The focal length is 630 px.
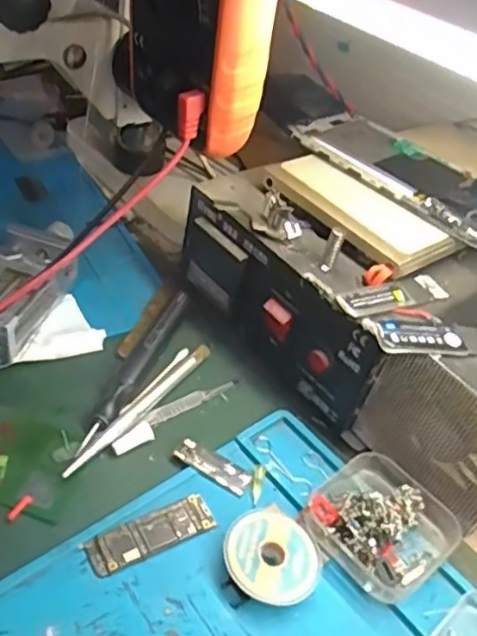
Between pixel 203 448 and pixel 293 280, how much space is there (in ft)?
0.35

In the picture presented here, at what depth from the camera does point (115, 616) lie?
286mm

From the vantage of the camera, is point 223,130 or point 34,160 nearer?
point 223,130

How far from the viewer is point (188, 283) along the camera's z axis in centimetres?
43.4

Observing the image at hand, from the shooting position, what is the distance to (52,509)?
320mm

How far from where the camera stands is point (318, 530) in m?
0.33

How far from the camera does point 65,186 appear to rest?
20.27 inches

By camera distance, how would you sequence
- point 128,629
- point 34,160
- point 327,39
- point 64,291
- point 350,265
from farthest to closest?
point 327,39 > point 34,160 > point 64,291 > point 350,265 > point 128,629

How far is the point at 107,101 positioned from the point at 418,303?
262mm

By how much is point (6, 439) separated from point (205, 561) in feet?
0.42

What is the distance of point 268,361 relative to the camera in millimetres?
404

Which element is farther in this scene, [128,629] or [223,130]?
[223,130]

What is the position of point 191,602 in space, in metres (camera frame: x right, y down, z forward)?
(-0.023, 0.130, 0.297)

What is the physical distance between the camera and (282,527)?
32.0 centimetres

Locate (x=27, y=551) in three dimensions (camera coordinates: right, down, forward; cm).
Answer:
(-10.1, 11.1, 30.1)

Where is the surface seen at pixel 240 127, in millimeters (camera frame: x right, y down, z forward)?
(1, -101, 329)

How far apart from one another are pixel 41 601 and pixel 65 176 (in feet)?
1.14

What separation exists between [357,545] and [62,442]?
0.16 m

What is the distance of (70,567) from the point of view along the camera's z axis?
0.30m

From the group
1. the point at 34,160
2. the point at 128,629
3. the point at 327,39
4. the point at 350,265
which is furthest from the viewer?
the point at 327,39

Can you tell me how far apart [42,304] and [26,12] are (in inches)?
7.02

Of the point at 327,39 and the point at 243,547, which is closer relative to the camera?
the point at 243,547

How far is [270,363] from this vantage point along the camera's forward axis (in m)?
0.40
